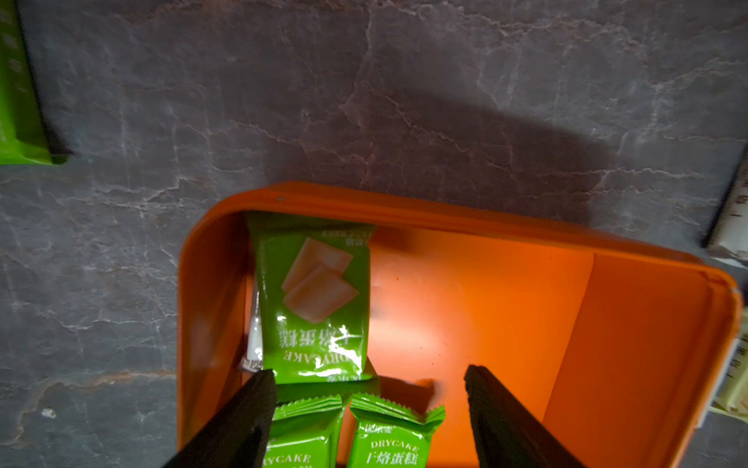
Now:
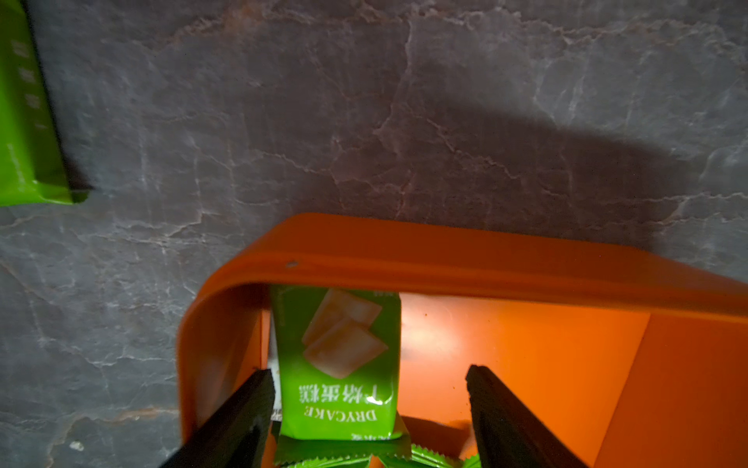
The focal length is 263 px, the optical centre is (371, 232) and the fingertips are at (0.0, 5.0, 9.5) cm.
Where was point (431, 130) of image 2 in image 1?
[390, 107]
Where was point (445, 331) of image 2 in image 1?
[414, 294]
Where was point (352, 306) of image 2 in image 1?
[327, 254]
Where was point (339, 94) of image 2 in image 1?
[308, 71]
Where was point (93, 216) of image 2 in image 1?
[72, 180]
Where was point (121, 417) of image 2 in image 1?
[96, 381]
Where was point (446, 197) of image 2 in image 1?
[404, 167]
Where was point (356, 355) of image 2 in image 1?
[330, 301]
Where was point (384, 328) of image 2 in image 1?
[355, 275]
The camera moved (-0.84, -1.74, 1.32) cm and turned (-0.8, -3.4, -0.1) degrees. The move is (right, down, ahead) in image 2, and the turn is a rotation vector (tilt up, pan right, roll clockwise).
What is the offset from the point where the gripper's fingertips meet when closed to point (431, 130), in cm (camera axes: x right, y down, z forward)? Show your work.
In image 1: (390, 107)
Lens distortion: small
Corrected for the turn = (390, 107) rotated by (0.8, 3.4, 0.1) degrees = (406, 102)
Parallax in y = 102 − 130 = -28 px
Pixels from centre = 102 − 232 = -130 px
Depth = (focal length × move down − pixels from centre × move ahead) / parallax = (263 × (-1.74) − (-130) × 1.32) / (-28) = (-457.62 − (-171.6)) / (-28) = -286.02 / (-28) = 10.2 cm
Right of the camera ≈ 2.3 cm
Down from the camera ≈ -3.7 cm
From the fingertips = (right, down, depth) − fingertips = (2.3, -3.7, 10.2) − (0.0, 5.0, 9.5) = (2.3, -8.7, 0.7) cm
Between the fingers? no
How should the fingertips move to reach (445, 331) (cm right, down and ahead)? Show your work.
In image 1: (414, 294)
Lens distortion: small
Corrected for the turn = (414, 294) rotated by (0.8, 3.4, 0.1) degrees = (430, 291)
Parallax in y = 291 − 331 = -40 px
Pixels from centre = 291 − 232 = 59 px
Depth = (focal length × move down − pixels from centre × move ahead) / parallax = (263 × (-1.74) − 59 × 1.32) / (-40) = (-457.62 − 77.88) / (-40) = -535.5 / (-40) = 13.4 cm
Right of the camera ≈ 3.8 cm
Down from the camera ≈ 4.8 cm
From the fingertips = (right, down, depth) − fingertips = (3.8, 4.8, 13.4) − (0.0, 5.0, 9.5) = (3.8, -0.2, 3.9) cm
Between the fingers? no
